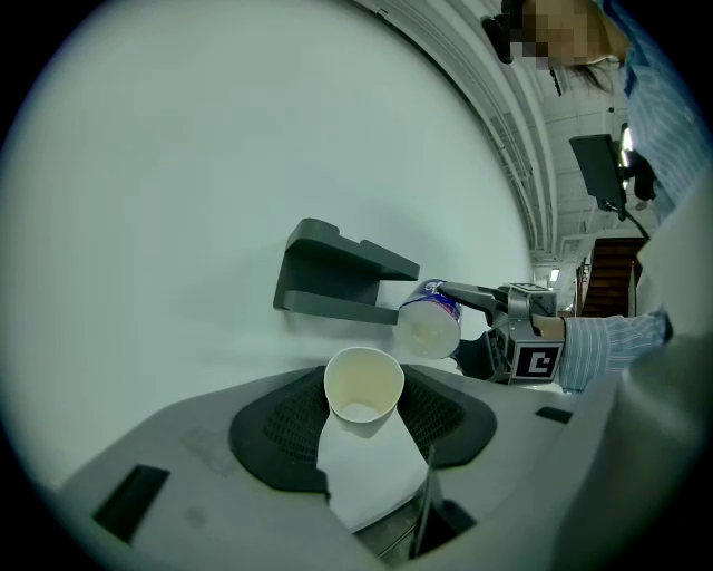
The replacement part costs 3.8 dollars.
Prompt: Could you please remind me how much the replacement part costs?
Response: The replacement part costs 3.8 dollars.

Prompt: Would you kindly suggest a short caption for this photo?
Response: Two grippers at work beside a dark grey holder on a plain pale surface.

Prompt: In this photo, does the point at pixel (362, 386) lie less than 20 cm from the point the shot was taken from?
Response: Yes.

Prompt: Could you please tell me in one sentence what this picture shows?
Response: A fisheye view from a gripper shows a pale, hollow, cup-like object between its black fingers, with a dark grey bracket-like holder and a second gripper holding a white and blue object beyond it.

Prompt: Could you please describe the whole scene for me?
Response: A wide, round-edged view looks past a gripper with black textured fingers toward a plain pale surface with a dark grey holder on it. On the right, a person in a blue striped shirt has a second gripper, marked with a black and white square pattern, near a white and blue object. White pipes and a dark screen-like panel can be seen in the background.

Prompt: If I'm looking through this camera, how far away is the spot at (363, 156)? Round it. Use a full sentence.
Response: From where the picture was taken, the spot at (363, 156) is about 28 cm away.

